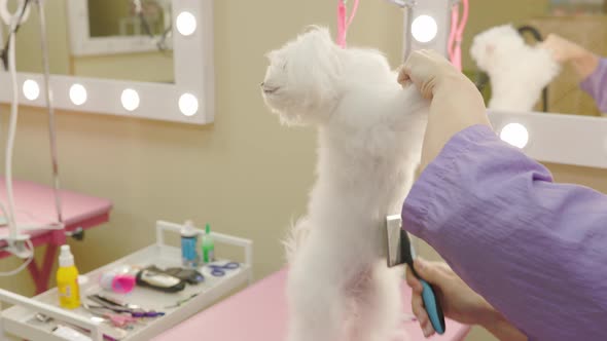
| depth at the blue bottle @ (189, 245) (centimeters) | 222.4 |
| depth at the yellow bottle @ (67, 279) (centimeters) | 199.0 |
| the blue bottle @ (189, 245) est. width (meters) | 0.040 |
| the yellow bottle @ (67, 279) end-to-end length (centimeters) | 14.6 |
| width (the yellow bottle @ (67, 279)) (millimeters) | 48 |
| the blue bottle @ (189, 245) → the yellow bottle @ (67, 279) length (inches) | 13.8 |
